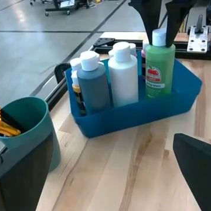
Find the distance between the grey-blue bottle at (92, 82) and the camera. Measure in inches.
11.8 in

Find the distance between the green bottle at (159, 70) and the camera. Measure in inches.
12.9 in

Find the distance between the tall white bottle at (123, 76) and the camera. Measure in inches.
12.3 in

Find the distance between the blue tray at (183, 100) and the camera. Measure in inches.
14.2 in

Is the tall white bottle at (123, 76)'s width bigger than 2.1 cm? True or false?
true

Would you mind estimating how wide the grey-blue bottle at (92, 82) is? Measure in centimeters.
4.6 cm

